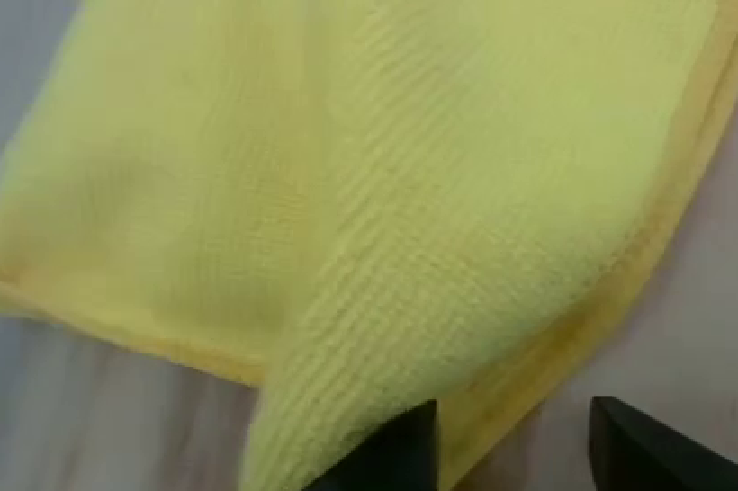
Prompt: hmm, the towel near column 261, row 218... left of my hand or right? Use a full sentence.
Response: From the hand's current position, the towel near column 261, row 218 is to the left.

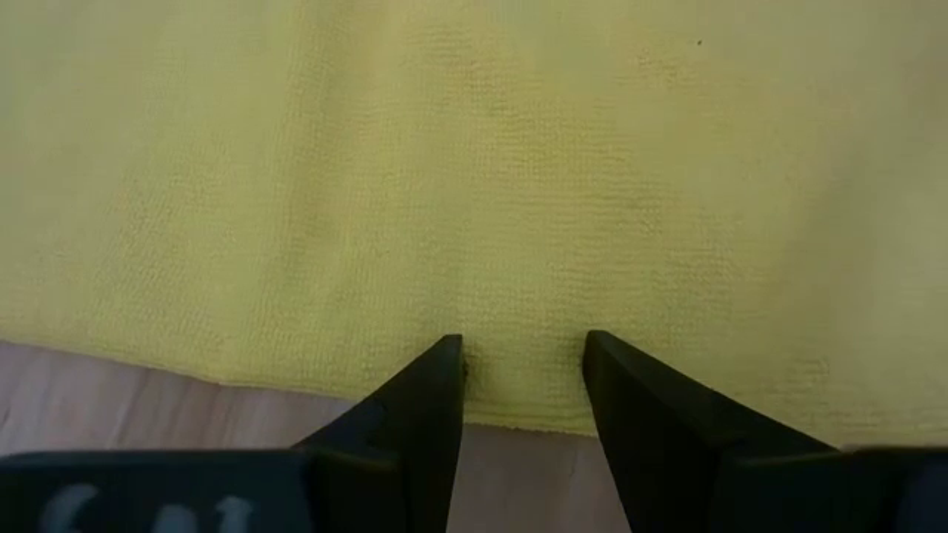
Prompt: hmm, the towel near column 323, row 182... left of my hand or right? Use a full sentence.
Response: From the hand's current position, the towel near column 323, row 182 is to the left.

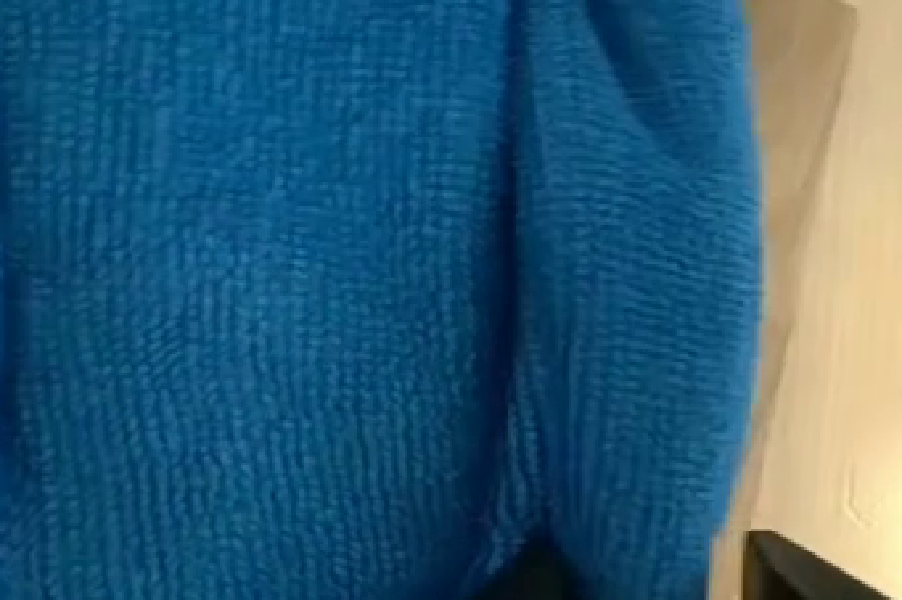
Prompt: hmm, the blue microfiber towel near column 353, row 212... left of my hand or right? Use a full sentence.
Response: From the hand's current position, the blue microfiber towel near column 353, row 212 is to the left.

